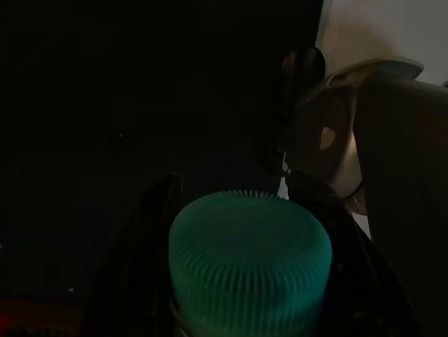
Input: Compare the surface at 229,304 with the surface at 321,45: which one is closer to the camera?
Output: the surface at 229,304
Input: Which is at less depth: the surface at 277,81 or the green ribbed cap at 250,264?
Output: It's the green ribbed cap at 250,264.
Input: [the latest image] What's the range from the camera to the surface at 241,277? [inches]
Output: It's 3 inches away.
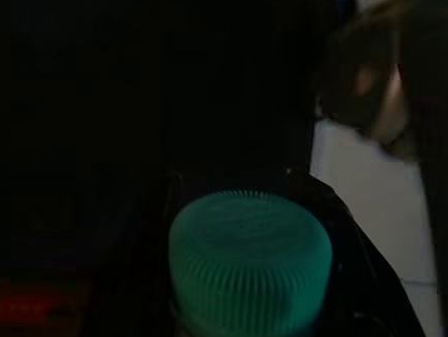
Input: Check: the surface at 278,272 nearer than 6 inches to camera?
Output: yes
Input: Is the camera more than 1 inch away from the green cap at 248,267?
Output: yes
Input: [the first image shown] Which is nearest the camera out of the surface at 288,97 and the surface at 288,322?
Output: Going with the surface at 288,322.
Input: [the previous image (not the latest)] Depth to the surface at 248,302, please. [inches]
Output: It's about 3 inches away.
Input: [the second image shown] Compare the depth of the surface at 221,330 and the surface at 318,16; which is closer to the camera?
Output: That would be the surface at 221,330.
